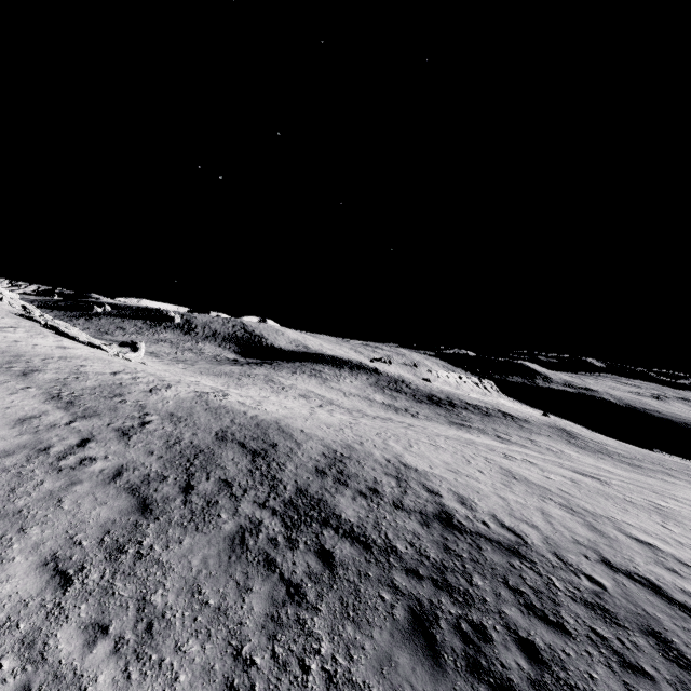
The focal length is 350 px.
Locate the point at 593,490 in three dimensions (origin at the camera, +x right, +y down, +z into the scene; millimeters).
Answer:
(11374, 6666, 15859)

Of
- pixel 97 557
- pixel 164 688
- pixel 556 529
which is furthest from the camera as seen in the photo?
pixel 556 529

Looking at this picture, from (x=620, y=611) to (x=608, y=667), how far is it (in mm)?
1897

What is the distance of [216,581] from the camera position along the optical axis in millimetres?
6527

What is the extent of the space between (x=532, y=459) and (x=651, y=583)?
1396 centimetres

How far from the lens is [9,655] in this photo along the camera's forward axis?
4633mm

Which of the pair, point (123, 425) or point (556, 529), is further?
point (123, 425)

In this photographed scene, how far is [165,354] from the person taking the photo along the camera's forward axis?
7362cm

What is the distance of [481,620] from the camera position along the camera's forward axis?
6.71 metres

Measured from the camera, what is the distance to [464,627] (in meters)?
6.50

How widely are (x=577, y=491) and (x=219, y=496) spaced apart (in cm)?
1491

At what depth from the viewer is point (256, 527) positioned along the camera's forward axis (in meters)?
8.21

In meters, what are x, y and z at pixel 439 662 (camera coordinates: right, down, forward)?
(1.58, 5.30, 5.78)

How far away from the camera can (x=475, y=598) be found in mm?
7215

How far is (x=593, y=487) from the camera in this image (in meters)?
16.6

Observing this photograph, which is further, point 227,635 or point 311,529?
point 311,529

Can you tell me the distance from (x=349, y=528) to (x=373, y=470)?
3768 mm

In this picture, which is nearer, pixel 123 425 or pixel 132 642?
pixel 132 642

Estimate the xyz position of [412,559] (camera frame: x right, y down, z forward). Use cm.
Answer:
(157, 499, 805)

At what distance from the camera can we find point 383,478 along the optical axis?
39.0 feet

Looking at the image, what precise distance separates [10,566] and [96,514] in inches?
66.2

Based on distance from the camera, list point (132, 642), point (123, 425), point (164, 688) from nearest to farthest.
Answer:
point (164, 688) → point (132, 642) → point (123, 425)

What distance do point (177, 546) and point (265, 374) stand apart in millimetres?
50226
